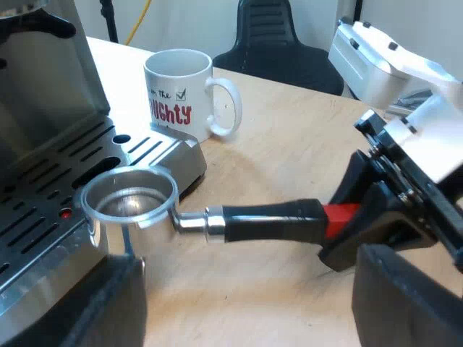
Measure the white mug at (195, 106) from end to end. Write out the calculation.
Actual span ~ 11.6 cm
Endpoints: (187, 49), (201, 141)
Span in the image = sqrt((201 - 187)**2 + (141 - 49)**2) = 93 px
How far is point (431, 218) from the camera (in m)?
0.26
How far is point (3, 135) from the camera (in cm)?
40.4
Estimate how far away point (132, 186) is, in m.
0.32
